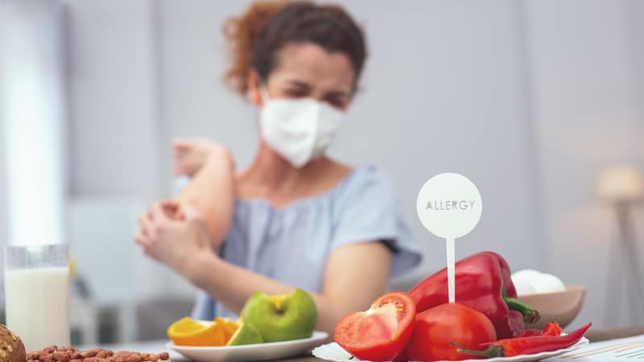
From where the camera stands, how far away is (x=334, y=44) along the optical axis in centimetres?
164

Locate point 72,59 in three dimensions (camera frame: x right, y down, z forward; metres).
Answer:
(-1.76, -0.86, 5.03)

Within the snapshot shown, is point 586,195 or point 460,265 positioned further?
point 586,195

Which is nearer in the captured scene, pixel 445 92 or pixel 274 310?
pixel 274 310

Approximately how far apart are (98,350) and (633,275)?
4.03 metres

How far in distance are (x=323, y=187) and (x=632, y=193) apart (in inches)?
116

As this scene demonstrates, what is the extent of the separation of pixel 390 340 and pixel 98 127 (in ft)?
15.2

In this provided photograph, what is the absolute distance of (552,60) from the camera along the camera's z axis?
14.1 feet

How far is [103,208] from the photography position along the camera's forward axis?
182 inches

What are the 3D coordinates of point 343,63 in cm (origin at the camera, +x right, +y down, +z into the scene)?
(5, -27, 165)

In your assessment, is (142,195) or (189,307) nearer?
(189,307)

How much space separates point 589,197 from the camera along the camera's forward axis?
4249mm

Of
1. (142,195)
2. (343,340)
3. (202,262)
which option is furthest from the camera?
(142,195)

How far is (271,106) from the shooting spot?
1664 millimetres

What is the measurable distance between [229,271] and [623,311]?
11.4 ft

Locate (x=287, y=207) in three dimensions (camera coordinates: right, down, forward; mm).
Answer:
(-82, 62, 1693)

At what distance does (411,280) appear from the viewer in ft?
12.4

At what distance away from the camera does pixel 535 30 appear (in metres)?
4.34

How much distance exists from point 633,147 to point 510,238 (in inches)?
35.1

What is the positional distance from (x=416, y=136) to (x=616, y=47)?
4.17 ft

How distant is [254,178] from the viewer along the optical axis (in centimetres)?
176

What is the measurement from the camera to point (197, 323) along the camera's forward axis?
92 cm

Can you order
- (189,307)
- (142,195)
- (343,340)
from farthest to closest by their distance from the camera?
(142,195) > (189,307) > (343,340)
